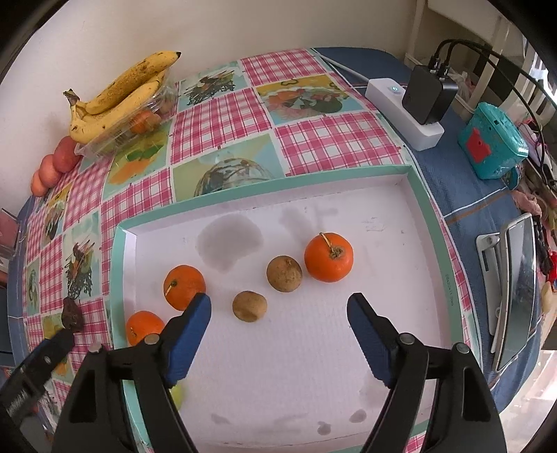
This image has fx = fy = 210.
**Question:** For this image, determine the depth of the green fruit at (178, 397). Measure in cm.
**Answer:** 13.9 cm

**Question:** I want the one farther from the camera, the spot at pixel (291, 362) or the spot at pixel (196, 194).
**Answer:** the spot at pixel (196, 194)

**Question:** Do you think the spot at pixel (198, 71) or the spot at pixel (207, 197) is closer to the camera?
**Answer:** the spot at pixel (207, 197)

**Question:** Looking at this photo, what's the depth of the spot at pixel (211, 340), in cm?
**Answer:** 16.0 cm

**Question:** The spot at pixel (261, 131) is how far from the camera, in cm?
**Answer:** 21.5 cm

